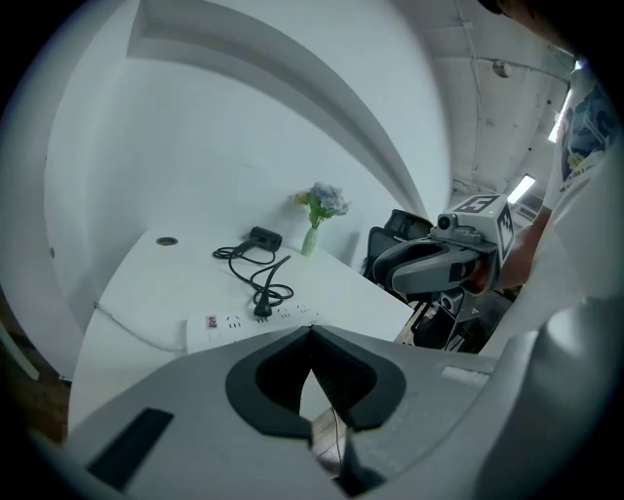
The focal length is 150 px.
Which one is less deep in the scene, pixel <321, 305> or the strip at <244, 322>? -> the strip at <244, 322>
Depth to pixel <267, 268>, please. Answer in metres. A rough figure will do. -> 0.43 metres
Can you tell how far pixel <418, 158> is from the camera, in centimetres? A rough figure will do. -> 98 centimetres
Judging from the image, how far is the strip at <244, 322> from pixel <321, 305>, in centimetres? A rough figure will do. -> 21 centimetres
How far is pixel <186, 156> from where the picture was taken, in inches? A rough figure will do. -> 14 inches
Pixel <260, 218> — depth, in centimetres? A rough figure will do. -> 61 centimetres
